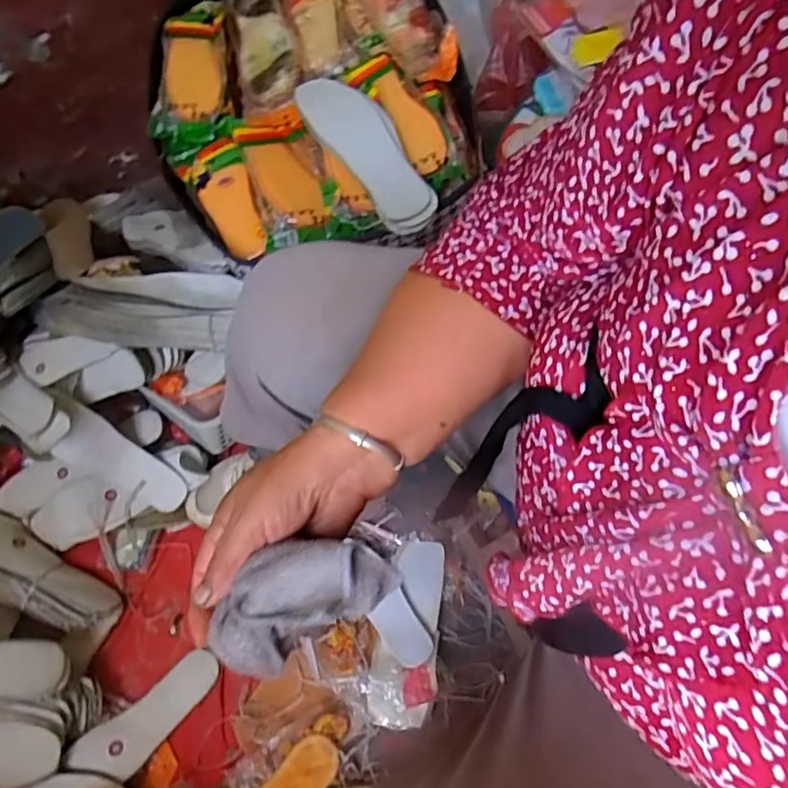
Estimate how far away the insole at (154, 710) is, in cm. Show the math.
Opposite edges: (68, 768), (213, 656)
Physical size ≈ 21.3 cm
Apparent size = √((213 − 68)² + (768 − 656)²) = 183 px
Focal length ≈ 600 px
Distance from the camera = focal length × physical size / apparent size = 600 × 21.3 / 183 = 69.8 cm
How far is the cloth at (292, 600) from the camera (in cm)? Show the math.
Opposite edges: (211, 651), (367, 545)
Physical size ≈ 10.4 cm
Apparent size = √((367 − 211)² + (651 − 545)²) = 189 px
Distance from the camera = focal length × physical size / apparent size = 600 × 10.4 / 189 = 33.0 cm
